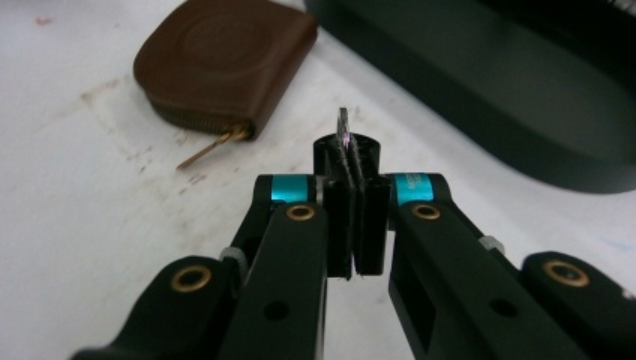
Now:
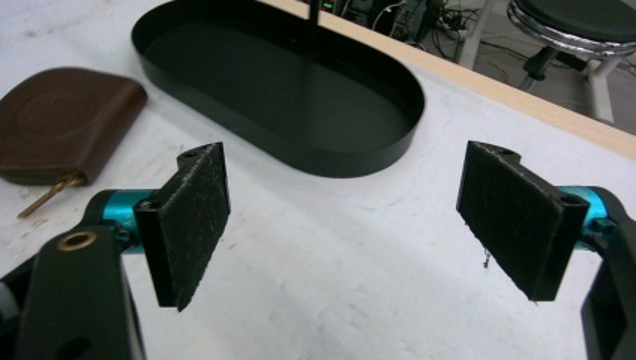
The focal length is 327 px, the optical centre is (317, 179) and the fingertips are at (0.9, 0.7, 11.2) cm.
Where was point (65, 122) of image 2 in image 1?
[235, 57]
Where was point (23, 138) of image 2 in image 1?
[189, 70]
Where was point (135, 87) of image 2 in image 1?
[309, 24]
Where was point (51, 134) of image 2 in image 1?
[220, 70]
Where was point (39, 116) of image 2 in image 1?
[207, 45]
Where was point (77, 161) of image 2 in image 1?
[249, 109]
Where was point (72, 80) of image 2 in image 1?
[240, 4]
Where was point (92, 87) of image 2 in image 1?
[262, 17]
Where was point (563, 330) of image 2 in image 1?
out of view
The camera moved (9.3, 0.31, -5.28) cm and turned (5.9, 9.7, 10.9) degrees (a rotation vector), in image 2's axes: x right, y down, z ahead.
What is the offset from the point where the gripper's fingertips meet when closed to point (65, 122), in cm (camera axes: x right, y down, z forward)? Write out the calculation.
Match in image 1: (235, 57)
Lens distortion: small
With the camera's turn undone = (235, 57) rotated by (-5.9, -9.7, -10.9) degrees = (157, 111)
Disparity in x = 157 - 65 = 92 px
Pixels from centre = 157 - 317 = -160 px
Depth = (focal length * move right - pixels from centre * move ahead) / disparity = (327 * 9.3 - (-160) * (-5.28)) / 92 = (3041.1 - 844.8) / 92 = 2196.3 / 92 = 23.9 cm
Right of the camera: about -18.6 cm
Down from the camera: about -4.2 cm
Offset = (right, down, depth) - fingertips = (-18.6, -4.2, 23.9) - (0.9, 0.7, 11.2) = (-19.5, -4.9, 12.7) cm
Would the fingertips close on that exact spot? no
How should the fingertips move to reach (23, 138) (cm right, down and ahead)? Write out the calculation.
Match in image 1: (189, 70)
Lens distortion: small
With the camera's turn undone = (189, 70) rotated by (-5.9, -9.7, -10.9) degrees = (108, 131)
Disparity in x = 108 - 23 = 85 px
Pixels from centre = 108 - 317 = -209 px
Depth = (focal length * move right - pixels from centre * move ahead) / disparity = (327 * 9.3 - (-209) * (-5.28)) / 85 = (3041.1 - 1103.52) / 85 = 1937.58 / 85 = 22.8 cm
Right of the camera: about -20.7 cm
Down from the camera: about -2.9 cm
Offset = (right, down, depth) - fingertips = (-20.7, -2.9, 22.8) - (0.9, 0.7, 11.2) = (-21.6, -3.6, 11.6) cm
Would the fingertips close on that exact spot? no
